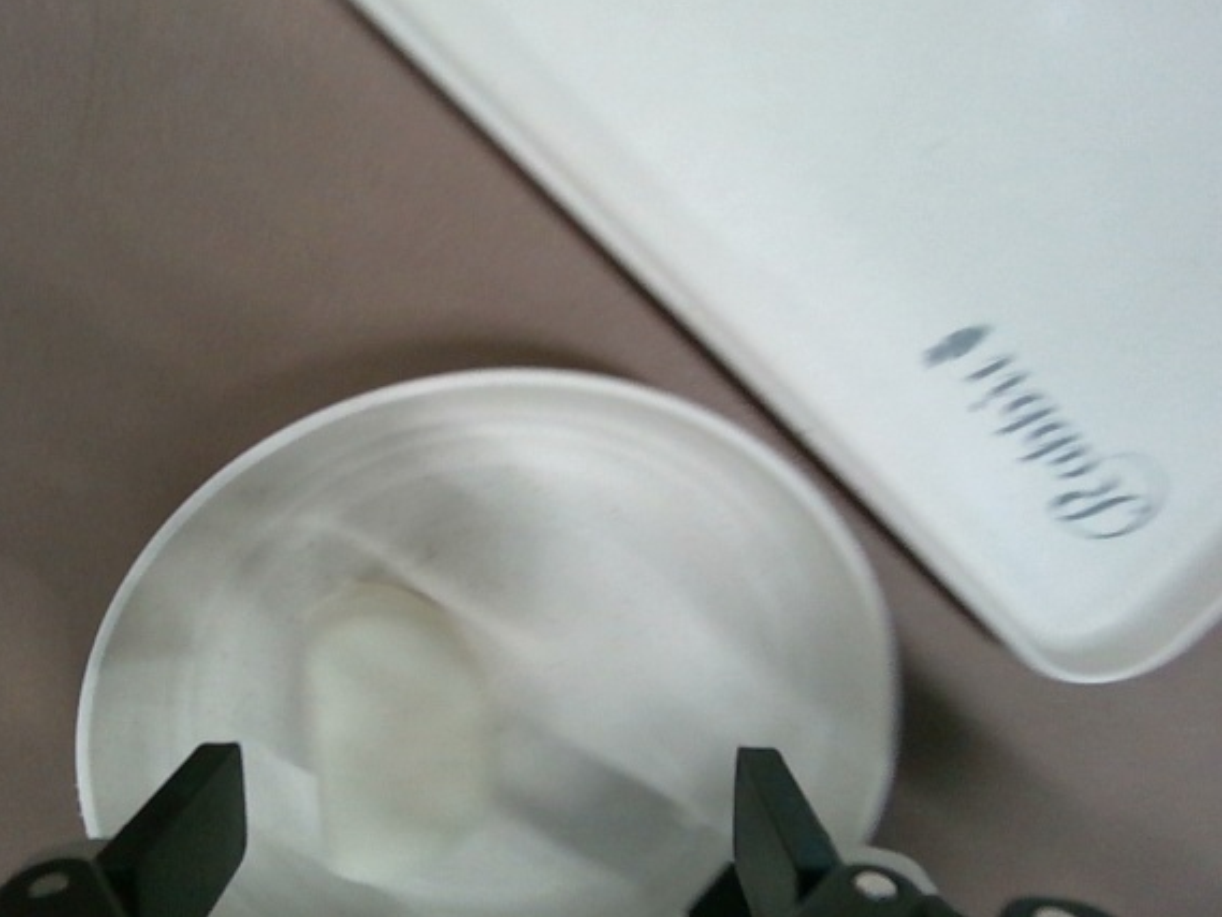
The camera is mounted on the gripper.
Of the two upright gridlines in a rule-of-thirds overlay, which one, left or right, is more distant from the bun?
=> right
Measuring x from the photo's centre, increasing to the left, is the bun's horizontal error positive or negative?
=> positive
